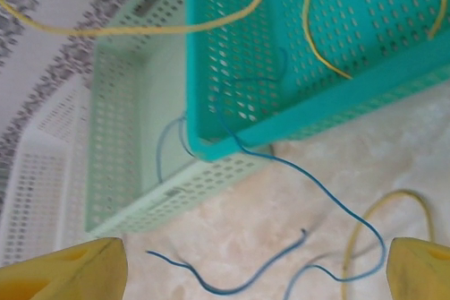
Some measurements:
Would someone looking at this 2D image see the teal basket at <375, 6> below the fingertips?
no
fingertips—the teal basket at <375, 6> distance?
28.6 centimeters
